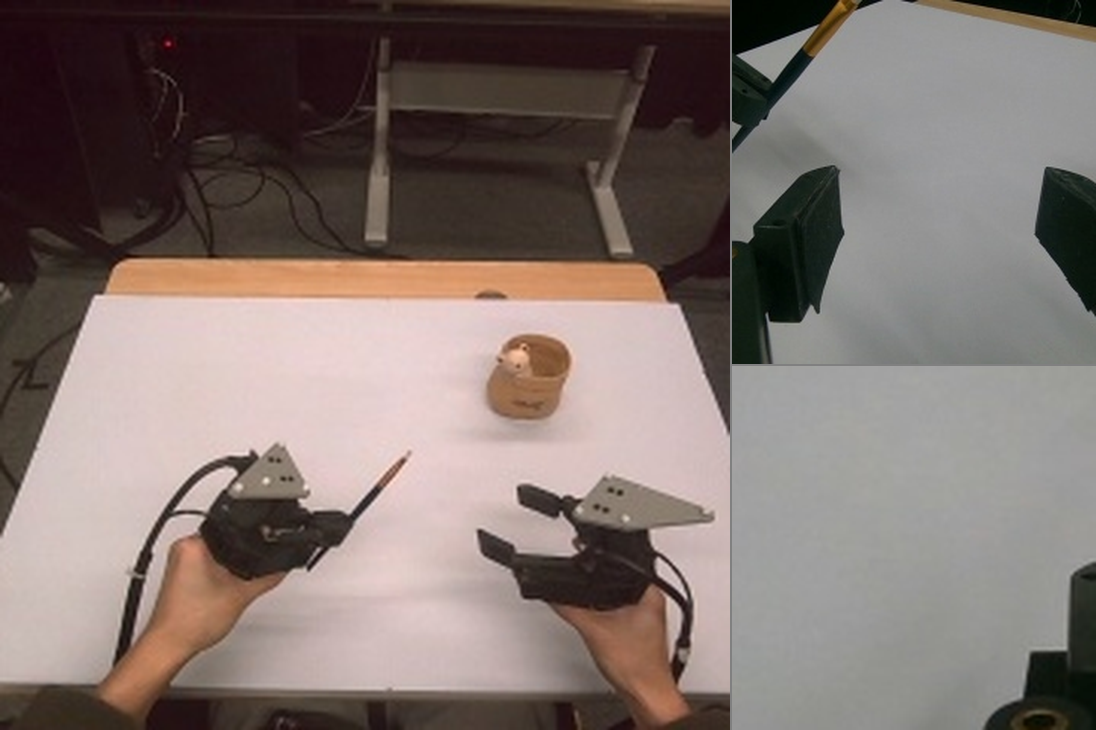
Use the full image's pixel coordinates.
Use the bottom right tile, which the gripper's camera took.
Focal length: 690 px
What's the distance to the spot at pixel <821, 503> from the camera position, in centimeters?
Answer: 22.3 centimeters
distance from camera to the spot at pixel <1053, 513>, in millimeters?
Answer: 214 millimeters
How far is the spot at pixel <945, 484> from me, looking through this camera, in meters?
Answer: 0.224 meters
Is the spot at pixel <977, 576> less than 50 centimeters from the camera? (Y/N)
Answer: Y
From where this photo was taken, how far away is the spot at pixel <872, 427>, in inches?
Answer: 9.5 inches
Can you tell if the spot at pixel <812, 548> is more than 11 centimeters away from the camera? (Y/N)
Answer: Y
